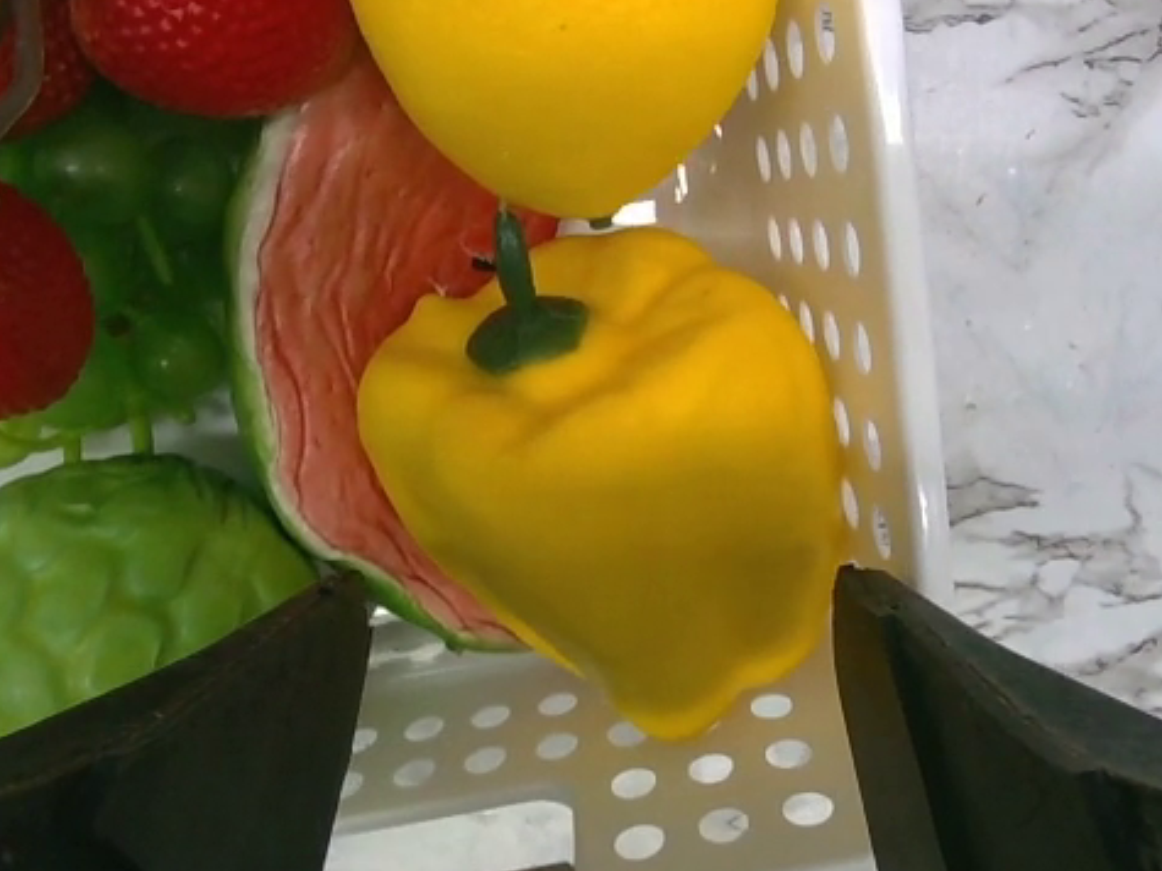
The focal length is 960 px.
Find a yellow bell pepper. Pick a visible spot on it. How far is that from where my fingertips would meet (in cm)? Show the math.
Where the fingertips would meet: pixel (603, 595), depth ≈ 14.9 cm
Yellow bell pepper: pixel (610, 451), depth ≈ 14.1 cm
Ahead = object depth - fingertip depth = 14.1 - 14.9 = -0.8 cm
Right of the fingertips ≈ 0.1 cm
Down from the fingertips ≈ -2.2 cm
Distance = sqrt(ahead^2 + right^2 + down^2) = sqrt((-0.8)^2 + 0.1^2 + (-2.2)^2) = 2.3 cm
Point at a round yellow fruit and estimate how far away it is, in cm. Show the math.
Position in the image: (566, 28)
Edges: (373, 46), (759, 46)
Size in pixels = 759 - 373 = 386 px
Real size ≈ 5.5 cm
Distance = focal length * real size / size in pixels = 960 * 5.5 / 386 = 13.7 cm
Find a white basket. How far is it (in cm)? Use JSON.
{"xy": [798, 192], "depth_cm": 15.6}
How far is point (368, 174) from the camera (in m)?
0.166
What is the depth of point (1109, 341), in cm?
21.7
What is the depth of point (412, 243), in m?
0.173
